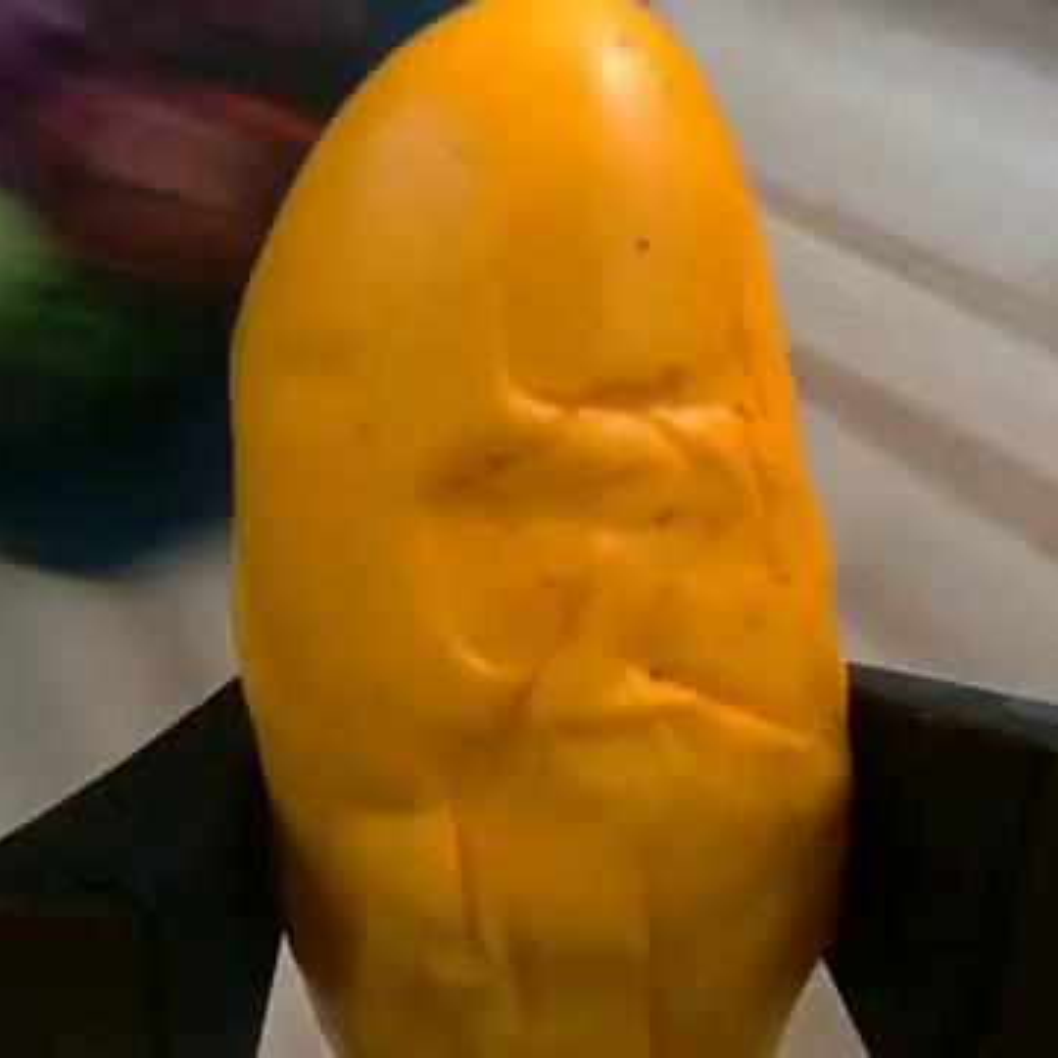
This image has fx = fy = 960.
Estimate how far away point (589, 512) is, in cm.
7.0
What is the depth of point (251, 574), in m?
0.08
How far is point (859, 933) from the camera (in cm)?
8.1
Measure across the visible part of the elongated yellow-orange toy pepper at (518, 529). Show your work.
Real span: about 4.8 cm
Edge pixels: (235, 533), (820, 526)
Span in pixels = sqrt((820 - 235)^2 + (533 - 526)^2) = 585 px
